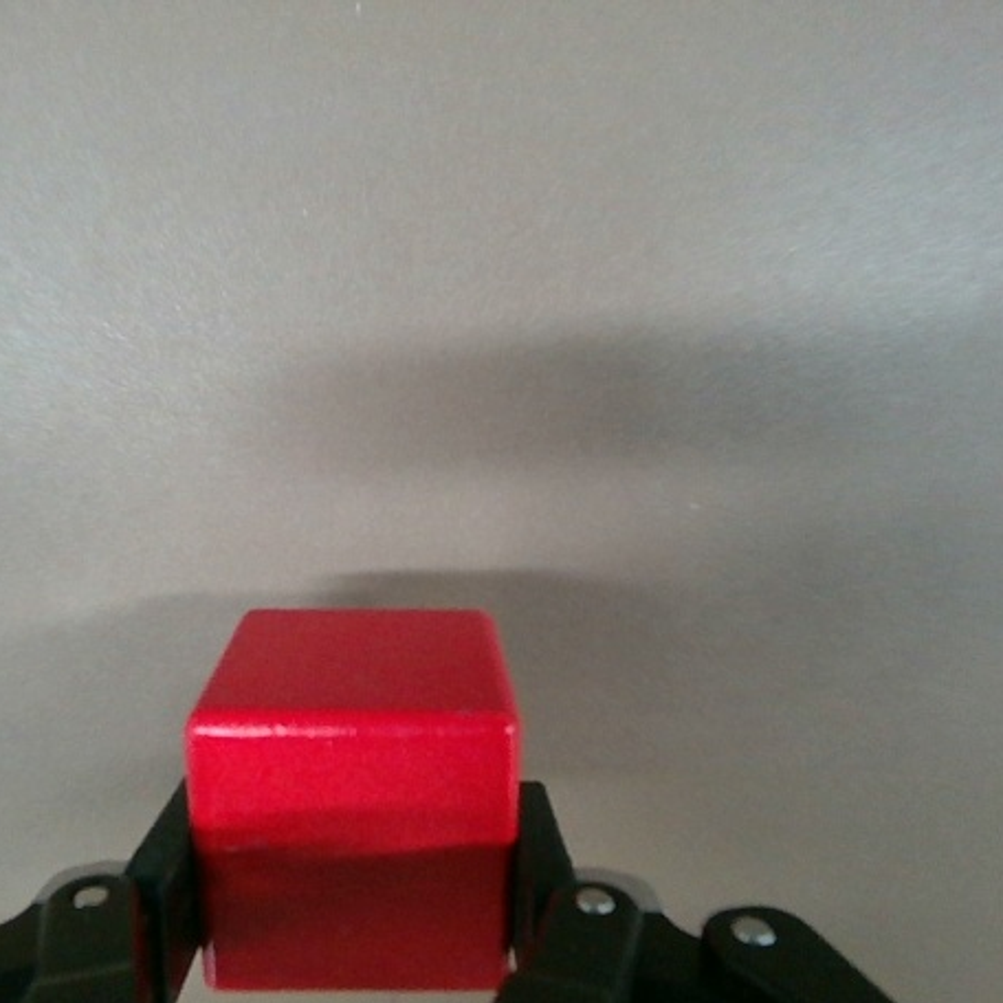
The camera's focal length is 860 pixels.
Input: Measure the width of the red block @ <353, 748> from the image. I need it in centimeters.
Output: 5.2
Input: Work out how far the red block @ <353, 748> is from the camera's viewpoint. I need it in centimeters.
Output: 13.2
